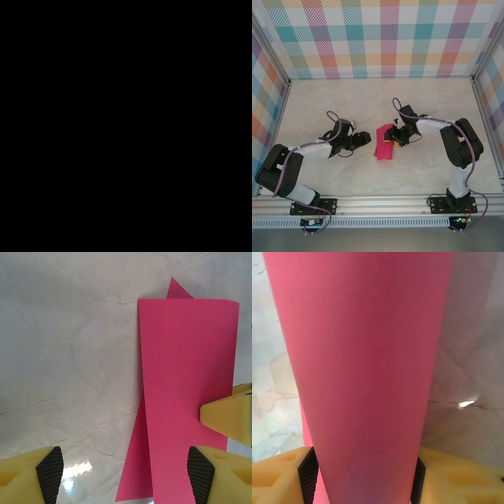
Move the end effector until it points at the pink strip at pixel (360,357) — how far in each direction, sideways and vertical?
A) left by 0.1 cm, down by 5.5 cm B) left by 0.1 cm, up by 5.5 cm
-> B)
